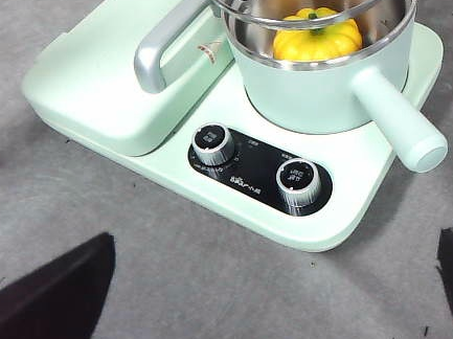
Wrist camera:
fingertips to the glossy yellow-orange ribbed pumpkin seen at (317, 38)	29.9 cm
